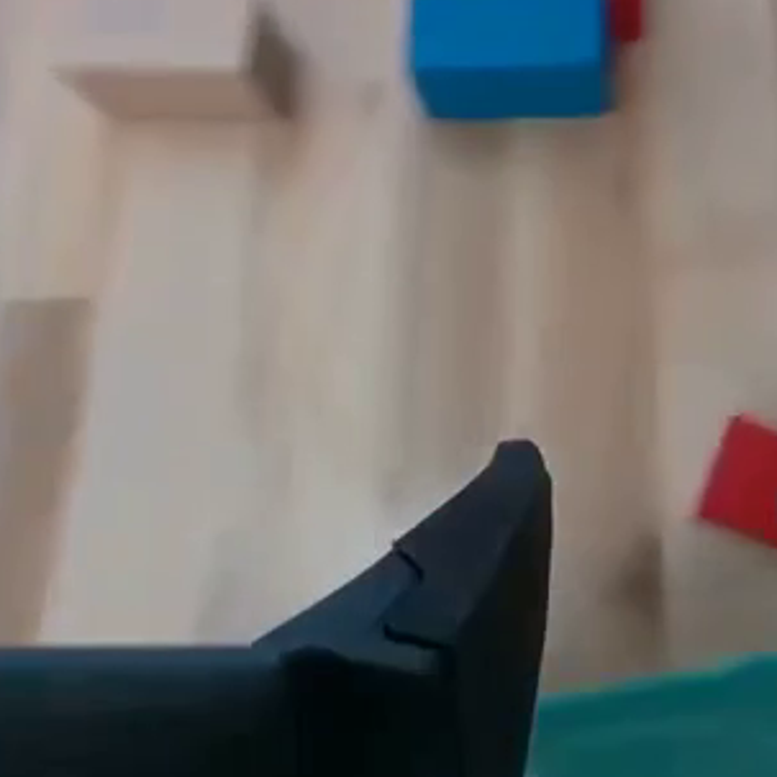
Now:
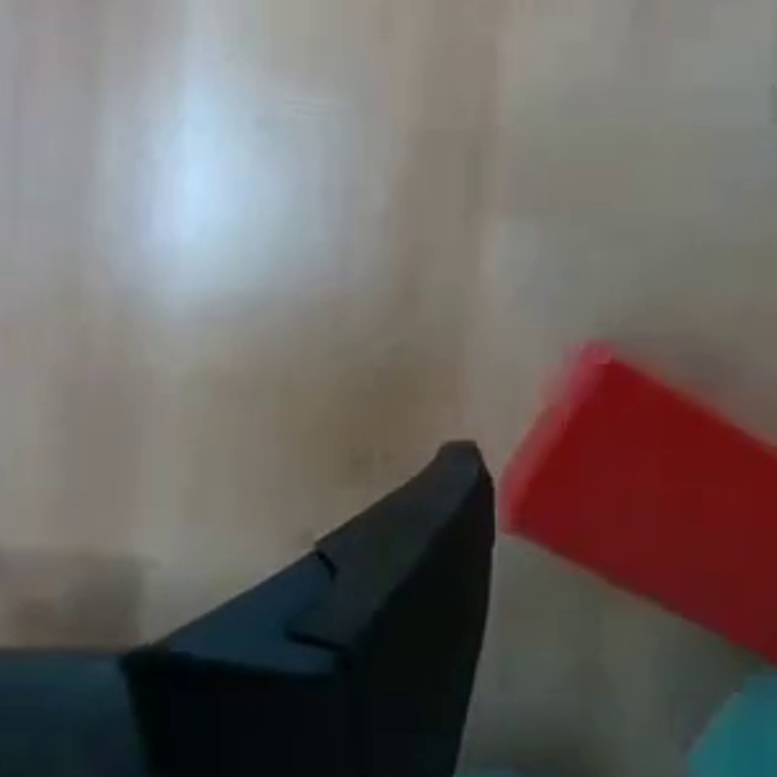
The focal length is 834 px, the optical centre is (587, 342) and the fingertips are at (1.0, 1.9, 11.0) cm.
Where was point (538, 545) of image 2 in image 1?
[723, 527]
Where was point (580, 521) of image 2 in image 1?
[746, 512]
